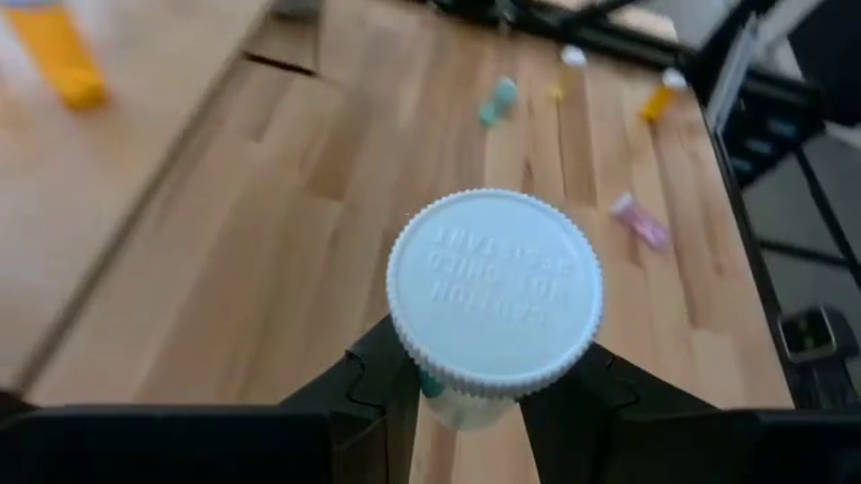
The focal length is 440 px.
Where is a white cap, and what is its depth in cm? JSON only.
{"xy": [494, 293], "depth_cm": 6.5}
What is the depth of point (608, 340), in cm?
39.2
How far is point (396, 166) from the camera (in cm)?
44.2
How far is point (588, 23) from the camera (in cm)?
60.9
